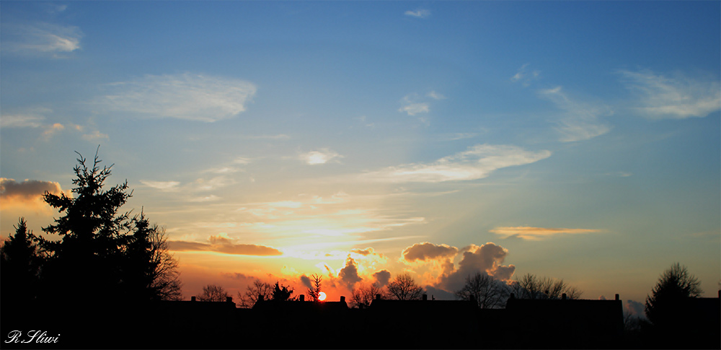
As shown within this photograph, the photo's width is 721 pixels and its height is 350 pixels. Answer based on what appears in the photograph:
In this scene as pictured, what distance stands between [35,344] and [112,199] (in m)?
9.52

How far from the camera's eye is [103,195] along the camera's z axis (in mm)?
32031

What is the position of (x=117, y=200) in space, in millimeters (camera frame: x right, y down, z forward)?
(-16087, 1721, 32500)

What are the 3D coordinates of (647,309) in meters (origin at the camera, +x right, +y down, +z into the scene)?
(29.27, 13.74, 49.94)

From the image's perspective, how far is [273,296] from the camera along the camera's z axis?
194 ft

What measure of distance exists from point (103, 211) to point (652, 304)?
50017mm

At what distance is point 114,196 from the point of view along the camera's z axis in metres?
32.4

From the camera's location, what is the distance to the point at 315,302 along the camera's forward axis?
6419cm

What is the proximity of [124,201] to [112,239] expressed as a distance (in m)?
2.62

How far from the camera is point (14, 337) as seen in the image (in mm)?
29000

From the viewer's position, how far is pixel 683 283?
157 feet

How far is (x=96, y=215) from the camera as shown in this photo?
3186 centimetres

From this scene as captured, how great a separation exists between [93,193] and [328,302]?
39.4 m

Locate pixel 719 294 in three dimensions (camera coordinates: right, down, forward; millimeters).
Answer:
(38703, 12888, 52781)

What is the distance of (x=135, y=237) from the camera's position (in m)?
35.6

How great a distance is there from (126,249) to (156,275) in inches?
256

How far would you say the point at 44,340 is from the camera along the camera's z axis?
29.1 meters
